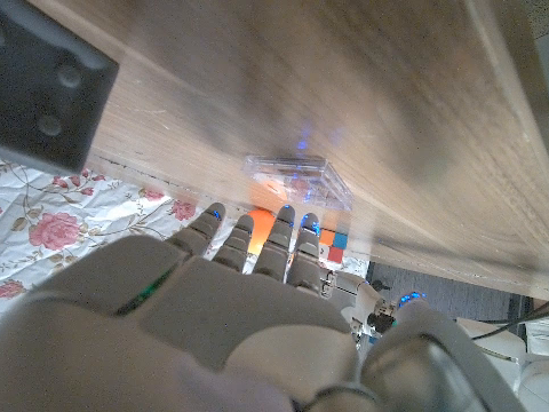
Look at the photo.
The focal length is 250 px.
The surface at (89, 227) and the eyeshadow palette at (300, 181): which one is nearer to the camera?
eyeshadow palette at (300, 181)

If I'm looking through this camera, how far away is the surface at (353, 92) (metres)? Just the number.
0.099

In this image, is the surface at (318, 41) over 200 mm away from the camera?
No

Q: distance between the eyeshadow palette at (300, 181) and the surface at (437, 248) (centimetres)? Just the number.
25.8

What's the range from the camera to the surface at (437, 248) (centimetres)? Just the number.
33.8

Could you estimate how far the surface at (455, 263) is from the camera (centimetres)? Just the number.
41.8

